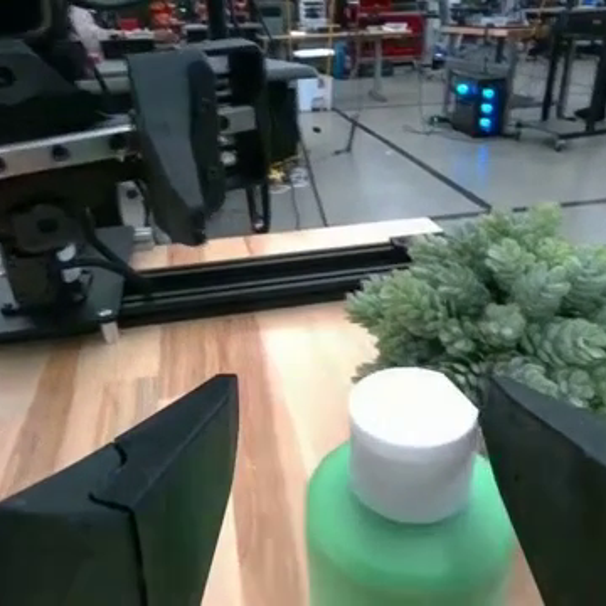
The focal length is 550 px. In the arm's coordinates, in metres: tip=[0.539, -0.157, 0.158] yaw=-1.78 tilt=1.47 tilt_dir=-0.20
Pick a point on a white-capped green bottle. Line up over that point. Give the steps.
White-capped green bottle: pixel (413, 480)
Where the gripper would land: (363, 420)
Gap right in the image ≈ 0.010 m
Gap up in the image ≈ -0.007 m
Image right, in the arm's axes = (cos(yaw), sin(yaw)) = (cos(-1.78), sin(-1.78)) = (-0.208, -0.978)
Image up, in the arm's axes = (-sin(yaw), cos(yaw)) = (0.978, -0.208)
Move = gap right * image right + gap up * image up = 0.010 * (-0.208, -0.978) + (-0.007) * (0.978, -0.208) = (-0.009, -0.008) m
New position = tip + move = (0.539, -0.157) + (-0.009, -0.008) = (0.530, -0.165) m
Distance to move = sqrt((-0.009)^2 + (-0.008)^2) = 0.012 m
Lined up to begin with (within 0.02 m)? 0.012 < 0.02, so yes
